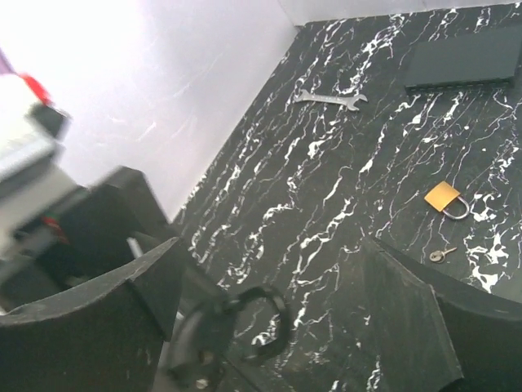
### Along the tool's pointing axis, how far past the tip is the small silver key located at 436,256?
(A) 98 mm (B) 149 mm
(B)

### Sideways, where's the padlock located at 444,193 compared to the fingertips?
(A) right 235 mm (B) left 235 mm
(A)

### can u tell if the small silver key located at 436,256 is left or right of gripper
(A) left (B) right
(B)

